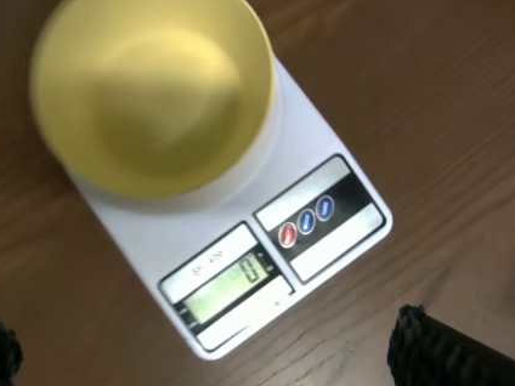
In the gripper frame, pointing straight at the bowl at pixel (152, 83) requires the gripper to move up.
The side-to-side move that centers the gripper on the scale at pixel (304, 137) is 6.4 cm right.
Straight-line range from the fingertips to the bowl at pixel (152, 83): 17.4 cm.
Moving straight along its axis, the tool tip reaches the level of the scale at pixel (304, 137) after 17.1 cm.
